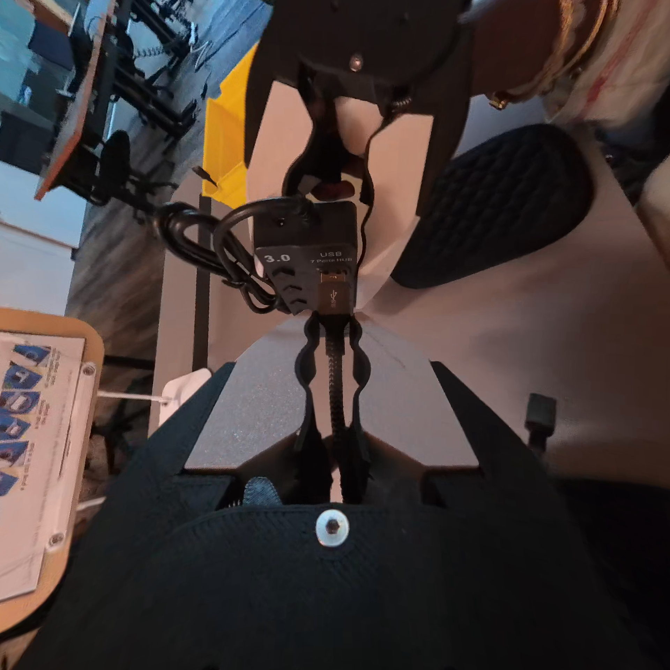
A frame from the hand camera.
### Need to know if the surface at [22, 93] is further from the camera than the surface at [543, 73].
Yes.

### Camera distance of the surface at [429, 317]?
It's about 292 millimetres away.

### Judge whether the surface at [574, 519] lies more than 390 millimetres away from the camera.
No.

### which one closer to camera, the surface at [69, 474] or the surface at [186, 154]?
Closer: the surface at [69, 474]

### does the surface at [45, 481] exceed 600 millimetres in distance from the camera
No.

